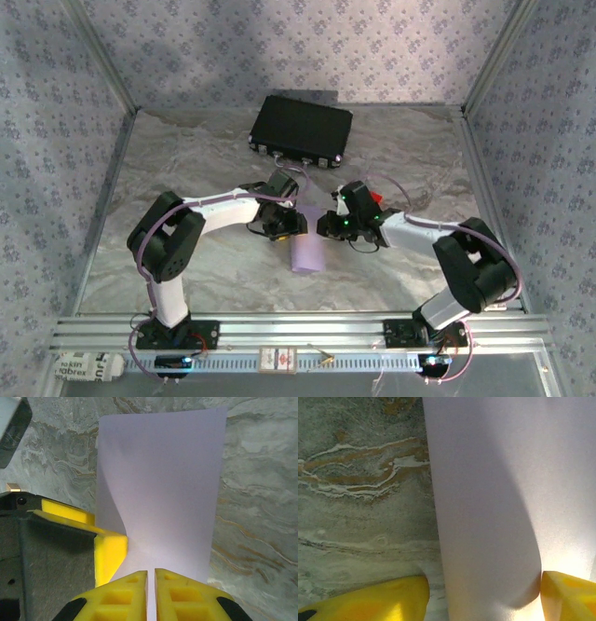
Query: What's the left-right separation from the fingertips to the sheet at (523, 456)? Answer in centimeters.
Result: 1.5 centimeters to the right.
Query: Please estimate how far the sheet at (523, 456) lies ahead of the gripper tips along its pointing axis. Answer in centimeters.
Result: 1.4 centimeters.
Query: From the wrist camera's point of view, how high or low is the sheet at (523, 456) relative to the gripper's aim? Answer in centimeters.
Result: 4.7 centimeters up.
